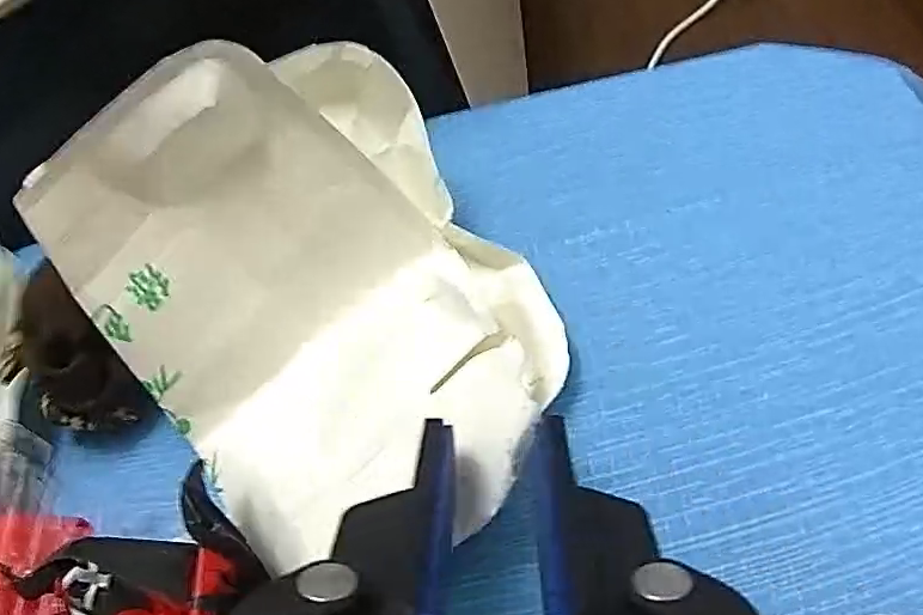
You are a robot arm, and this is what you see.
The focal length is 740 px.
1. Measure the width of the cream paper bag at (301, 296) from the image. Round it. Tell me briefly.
About 8 centimetres across.
